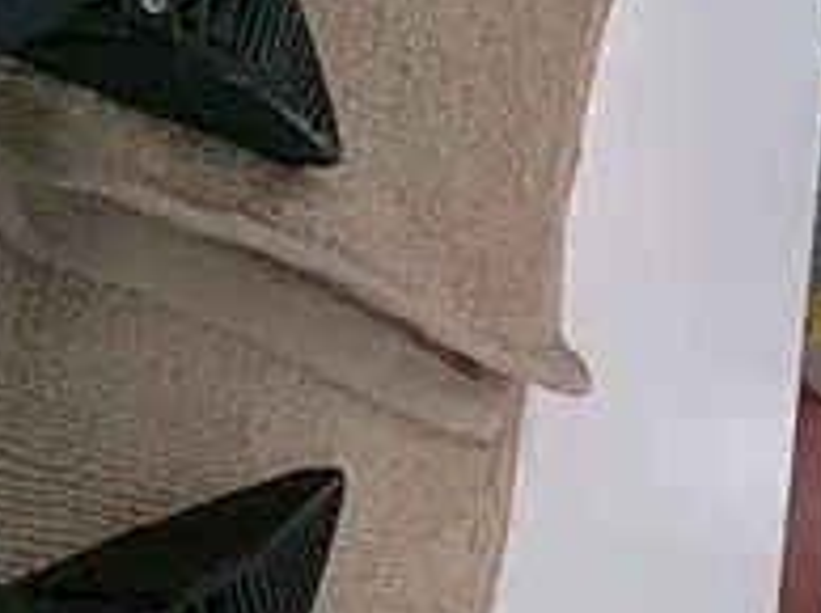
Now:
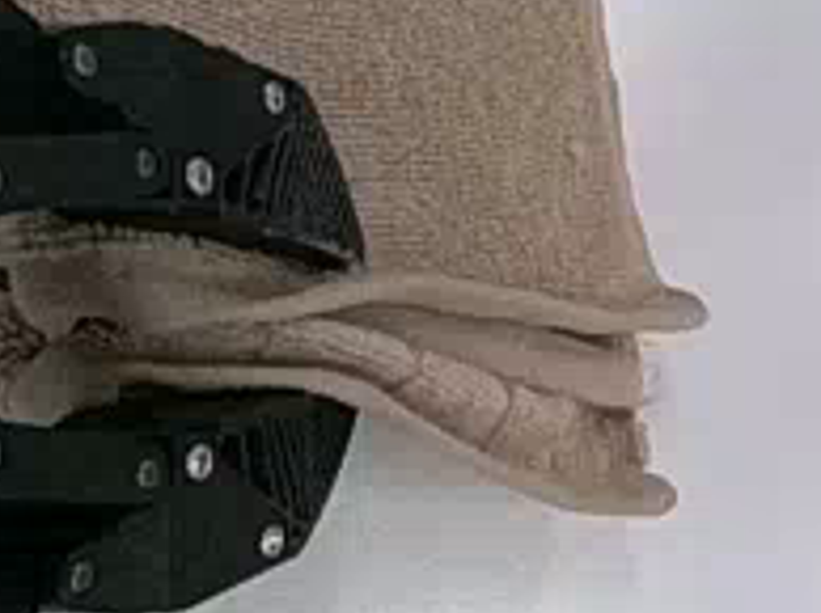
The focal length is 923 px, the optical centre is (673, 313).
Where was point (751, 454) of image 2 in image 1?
out of view
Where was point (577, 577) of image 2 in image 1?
out of view
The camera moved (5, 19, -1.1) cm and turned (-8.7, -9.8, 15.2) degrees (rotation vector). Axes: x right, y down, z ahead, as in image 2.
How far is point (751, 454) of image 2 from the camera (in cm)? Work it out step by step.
Match in image 1: out of view, so can't triangulate
Estimated depth ≈ 32.4 cm
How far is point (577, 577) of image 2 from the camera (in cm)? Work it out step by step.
Match in image 1: out of view, so can't triangulate
Estimated depth ≈ 25.9 cm
